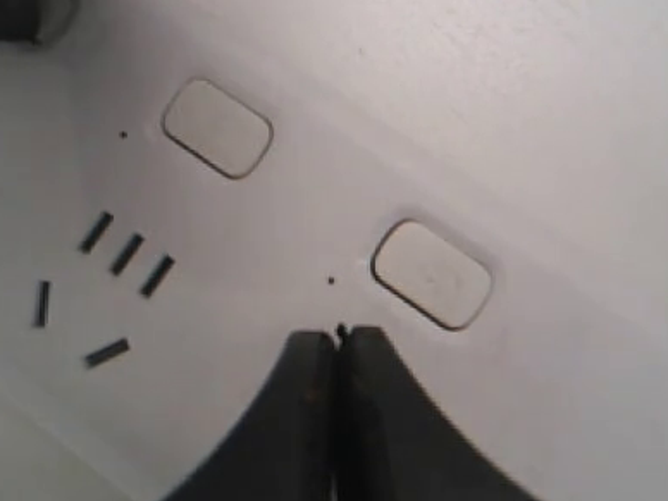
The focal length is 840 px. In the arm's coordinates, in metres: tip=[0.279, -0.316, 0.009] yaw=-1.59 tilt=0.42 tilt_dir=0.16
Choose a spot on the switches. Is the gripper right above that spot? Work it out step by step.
Switches: at (431, 274)
Going straight down, the gripper lands at: (355, 389)
Offset right in the image ≈ 0.014 m
Offset up in the image ≈ 0.020 m
Image right, in the arm's axes = (cos(yaw), sin(yaw)) = (cos(-1.59), sin(-1.59)) = (-0.019, -1.000)
Image up, in the arm's axes = (-sin(yaw), cos(yaw)) = (1.000, -0.019)
Move = offset right × image right + offset up × image up = 0.014 × (-0.019, -1.000) + 0.020 × (1.000, -0.019) = (0.020, -0.014) m
New position = tip + move = (0.279, -0.316) + (0.020, -0.014) = (0.299, -0.330) m
Distance to move = √(0.020² + (-0.014)²) = 0.024 m
Lined up (within 0.02 m)? 0.024 ≥ 0.02, so no
